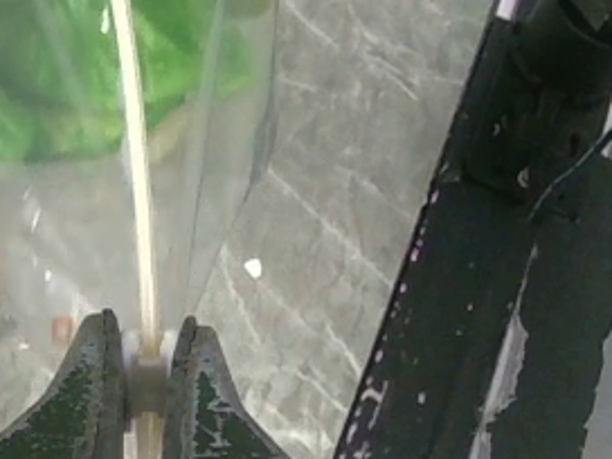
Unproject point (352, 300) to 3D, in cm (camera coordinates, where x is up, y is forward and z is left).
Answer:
(-3.8, 52.2, -2.3)

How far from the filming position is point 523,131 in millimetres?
567

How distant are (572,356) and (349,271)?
0.12m

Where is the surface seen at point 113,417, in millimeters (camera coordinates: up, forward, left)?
(-20, 102, 21)

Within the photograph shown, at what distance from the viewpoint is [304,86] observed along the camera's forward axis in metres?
0.57

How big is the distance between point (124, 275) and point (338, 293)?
375mm

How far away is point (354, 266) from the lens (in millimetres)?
530

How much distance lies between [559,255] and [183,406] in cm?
47.3

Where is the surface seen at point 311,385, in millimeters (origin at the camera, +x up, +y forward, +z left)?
(-80, 499, -2)

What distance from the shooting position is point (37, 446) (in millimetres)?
93

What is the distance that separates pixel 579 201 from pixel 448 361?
0.13m

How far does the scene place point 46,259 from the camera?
0.524 ft

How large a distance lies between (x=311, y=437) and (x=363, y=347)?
0.184 feet

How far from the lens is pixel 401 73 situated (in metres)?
0.59

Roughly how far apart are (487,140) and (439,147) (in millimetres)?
26

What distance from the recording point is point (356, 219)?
54.2 centimetres

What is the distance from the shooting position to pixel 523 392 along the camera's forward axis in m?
0.52

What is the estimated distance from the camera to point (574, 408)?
520mm
